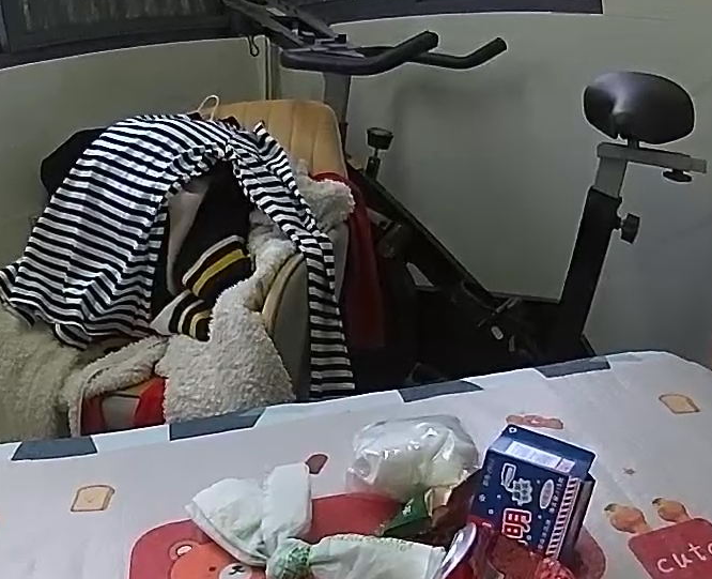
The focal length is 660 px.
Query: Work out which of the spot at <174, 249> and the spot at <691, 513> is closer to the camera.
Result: the spot at <691, 513>
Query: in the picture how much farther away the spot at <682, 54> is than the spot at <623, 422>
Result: ~52.4 cm
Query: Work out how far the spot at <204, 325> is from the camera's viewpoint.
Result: ~92.7 cm
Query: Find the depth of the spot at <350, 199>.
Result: ~106.4 cm
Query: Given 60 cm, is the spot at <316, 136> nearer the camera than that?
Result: no
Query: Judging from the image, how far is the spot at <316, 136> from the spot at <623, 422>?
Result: ~75.2 cm
